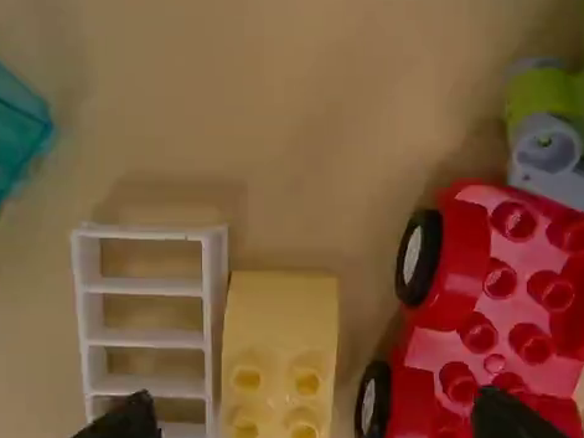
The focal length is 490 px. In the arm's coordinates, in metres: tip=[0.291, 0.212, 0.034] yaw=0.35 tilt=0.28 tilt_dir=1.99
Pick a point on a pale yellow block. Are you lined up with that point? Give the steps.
Pale yellow block: pixel (280, 357)
Going straight down, the gripper lands at: (319, 338)
Error right in the image ≈ -0.012 m
Error up in the image ≈ -0.005 m
Image right, in the arm's axes = (cos(yaw), sin(yaw)) = (cos(0.35), sin(0.35)) = (0.939, 0.343)
Image up, in the arm's axes = (-sin(yaw), cos(yaw)) = (-0.343, 0.939)
Move = error right × image right + error up × image up = -0.012 × (0.939, 0.343) + (-0.005) × (-0.343, 0.939) = (-0.010, -0.009) m
Goal = tip + move = (0.291, 0.212) + (-0.010, -0.009) = (0.281, 0.203) m
Distance to move = √((-0.010)² + (-0.009)²) = 0.013 m
Lined up (within 0.02 m)? 0.013 < 0.02, so yes
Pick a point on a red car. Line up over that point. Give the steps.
Red car: pixel (484, 334)
Going straight down, the gripper lands at: (319, 338)
Error right in the image ≈ 0.045 m
Error up in the image ≈ 0.002 m
Image right, in the arm's axes = (cos(yaw), sin(yaw)) = (cos(0.35), sin(0.35)) = (0.939, 0.343)
Image up, in the arm's axes = (-sin(yaw), cos(yaw)) = (-0.343, 0.939)
Move = error right × image right + error up × image up = 0.045 × (0.939, 0.343) + 0.002 × (-0.343, 0.939) = (0.042, 0.017) m
Goal = tip + move = (0.291, 0.212) + (0.042, 0.017) = (0.333, 0.229) m
Distance to move = √(0.042² + 0.017²) = 0.045 m
Already lined up (within 0.02 m)? 0.045 ≥ 0.02, so no
